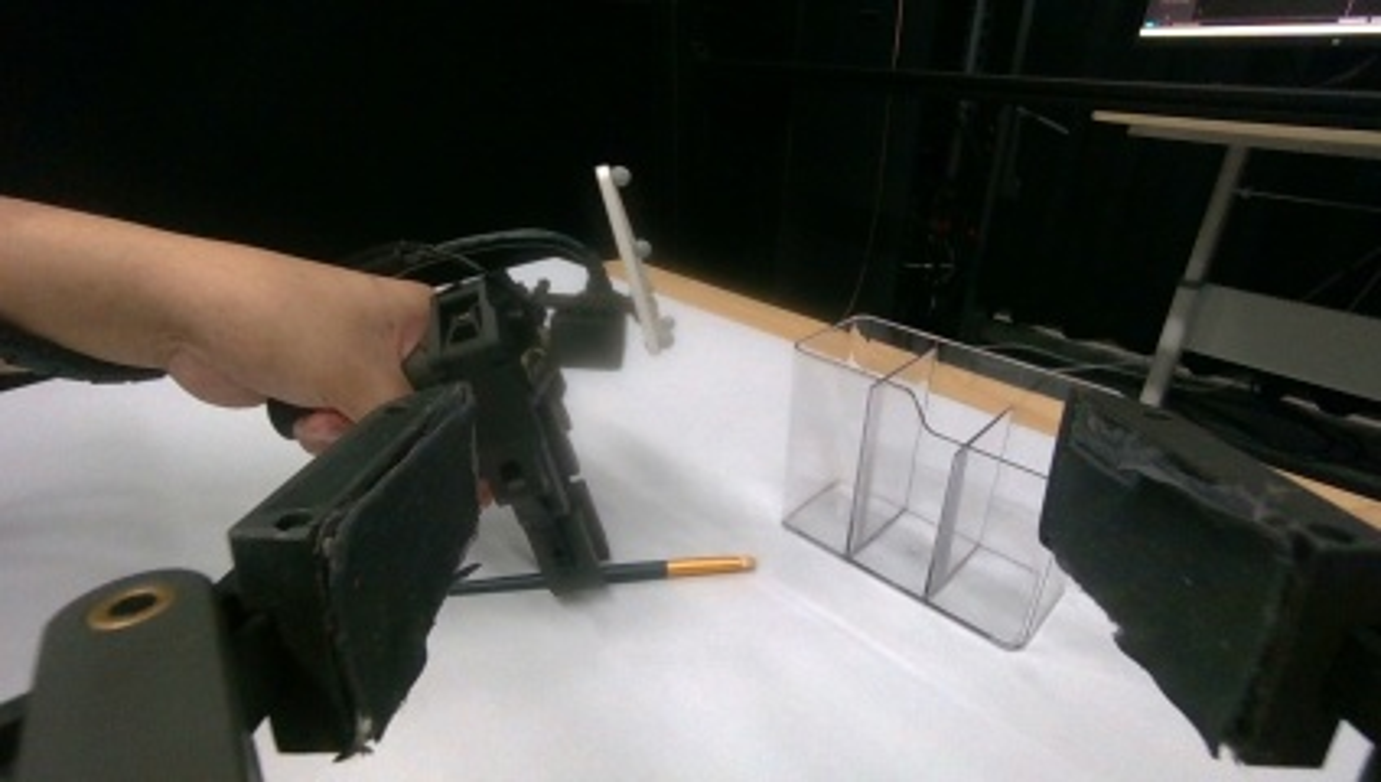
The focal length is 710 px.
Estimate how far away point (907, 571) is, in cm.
32.3
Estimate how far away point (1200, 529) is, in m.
0.070
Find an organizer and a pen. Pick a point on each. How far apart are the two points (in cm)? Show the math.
Organizer: pixel (894, 382), depth ≈ 29.6 cm
Pen: pixel (692, 565), depth ≈ 33.5 cm
Gap across the image ≈ 12.0 cm
Depth gap = 33.5 − 29.6 = 3.9 cm
Total distance = √(gap across the image² + depth gap²) = √(12.0² + 3.9²) = 12.6 cm
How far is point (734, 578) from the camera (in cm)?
33.7
